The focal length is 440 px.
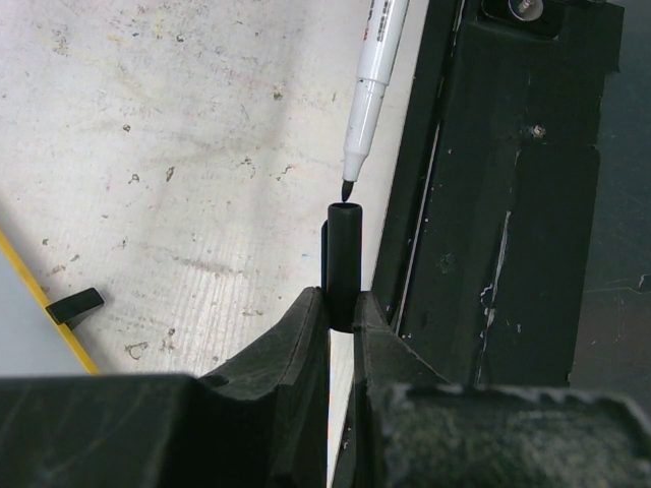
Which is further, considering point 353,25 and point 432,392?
point 353,25

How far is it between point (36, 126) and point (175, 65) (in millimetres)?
103

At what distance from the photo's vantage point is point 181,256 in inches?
12.21

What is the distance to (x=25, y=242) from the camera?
30.5cm

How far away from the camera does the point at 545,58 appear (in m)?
0.35

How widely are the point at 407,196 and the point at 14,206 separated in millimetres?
271

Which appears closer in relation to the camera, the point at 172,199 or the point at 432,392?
the point at 432,392

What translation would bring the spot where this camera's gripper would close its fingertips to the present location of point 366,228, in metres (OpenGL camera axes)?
(0.025, 0.030, -0.173)

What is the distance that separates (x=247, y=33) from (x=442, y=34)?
0.504 ft

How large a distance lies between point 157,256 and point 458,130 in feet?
0.79

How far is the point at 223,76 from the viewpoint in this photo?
0.33 metres

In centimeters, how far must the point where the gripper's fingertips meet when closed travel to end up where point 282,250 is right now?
17.0

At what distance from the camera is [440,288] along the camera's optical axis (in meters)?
0.32

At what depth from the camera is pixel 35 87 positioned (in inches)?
12.61

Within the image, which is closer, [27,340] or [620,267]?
[27,340]

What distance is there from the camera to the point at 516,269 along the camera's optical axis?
32.2 cm

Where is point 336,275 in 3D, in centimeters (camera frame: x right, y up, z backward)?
(0.4, -1.0, -13.8)

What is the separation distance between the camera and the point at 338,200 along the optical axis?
32.3 cm

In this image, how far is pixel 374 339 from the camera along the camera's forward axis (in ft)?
0.32

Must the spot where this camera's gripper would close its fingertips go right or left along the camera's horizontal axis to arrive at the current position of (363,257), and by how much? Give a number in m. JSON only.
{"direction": "right", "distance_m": 0.023}

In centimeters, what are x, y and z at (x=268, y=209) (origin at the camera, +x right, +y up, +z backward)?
(-4.0, 2.4, -31.8)

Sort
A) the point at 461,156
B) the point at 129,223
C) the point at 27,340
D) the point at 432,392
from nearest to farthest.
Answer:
the point at 432,392 → the point at 27,340 → the point at 129,223 → the point at 461,156

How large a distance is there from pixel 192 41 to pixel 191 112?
5.6cm

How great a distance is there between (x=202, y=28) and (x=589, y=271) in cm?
34.7

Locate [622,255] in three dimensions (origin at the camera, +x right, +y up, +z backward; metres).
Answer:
(0.235, -0.009, -0.330)

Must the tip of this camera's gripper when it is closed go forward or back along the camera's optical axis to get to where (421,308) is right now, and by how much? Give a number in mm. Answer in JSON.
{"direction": "forward", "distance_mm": 167}

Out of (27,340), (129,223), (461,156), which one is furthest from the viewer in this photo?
(461,156)
